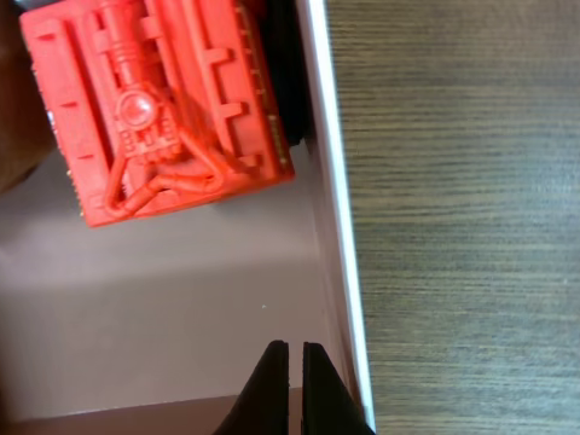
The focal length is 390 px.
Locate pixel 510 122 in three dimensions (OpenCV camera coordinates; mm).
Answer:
(84, -36, 148)

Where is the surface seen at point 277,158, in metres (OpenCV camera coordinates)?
(-0.003, -0.012, 0.082)

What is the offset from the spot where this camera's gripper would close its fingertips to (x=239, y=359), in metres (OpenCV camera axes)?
(-0.022, 0.024, 0.066)

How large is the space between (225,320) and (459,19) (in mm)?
146

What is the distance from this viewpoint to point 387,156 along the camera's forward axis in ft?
0.493

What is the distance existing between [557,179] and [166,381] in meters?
0.177

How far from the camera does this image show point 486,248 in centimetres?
15.5

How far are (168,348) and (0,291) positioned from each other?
0.071m

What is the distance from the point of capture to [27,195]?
151 millimetres

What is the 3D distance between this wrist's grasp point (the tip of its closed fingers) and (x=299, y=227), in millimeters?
65

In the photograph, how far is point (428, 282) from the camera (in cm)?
15.7

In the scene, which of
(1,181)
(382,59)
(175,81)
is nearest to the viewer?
(175,81)

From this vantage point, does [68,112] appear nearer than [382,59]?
Yes

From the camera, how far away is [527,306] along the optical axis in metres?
0.158

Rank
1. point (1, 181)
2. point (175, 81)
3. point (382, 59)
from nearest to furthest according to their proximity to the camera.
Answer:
point (175, 81) < point (1, 181) < point (382, 59)

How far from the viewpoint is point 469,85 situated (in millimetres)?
146

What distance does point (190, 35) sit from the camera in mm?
76

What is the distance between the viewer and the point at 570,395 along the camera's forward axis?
16.3cm

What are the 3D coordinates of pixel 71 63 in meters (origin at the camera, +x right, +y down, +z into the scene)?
(-0.044, -0.031, 0.079)

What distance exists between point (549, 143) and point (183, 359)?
169mm

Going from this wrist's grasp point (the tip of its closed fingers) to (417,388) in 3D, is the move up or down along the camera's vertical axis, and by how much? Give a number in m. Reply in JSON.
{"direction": "down", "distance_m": 0.037}

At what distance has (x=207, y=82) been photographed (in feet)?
0.253

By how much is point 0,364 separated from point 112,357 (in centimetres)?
4.8

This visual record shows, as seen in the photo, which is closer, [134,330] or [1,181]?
[1,181]

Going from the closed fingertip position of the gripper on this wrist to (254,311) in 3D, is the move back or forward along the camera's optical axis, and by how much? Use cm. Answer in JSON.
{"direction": "forward", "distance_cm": 6.3}

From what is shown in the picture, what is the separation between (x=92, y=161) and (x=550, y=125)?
0.517 ft
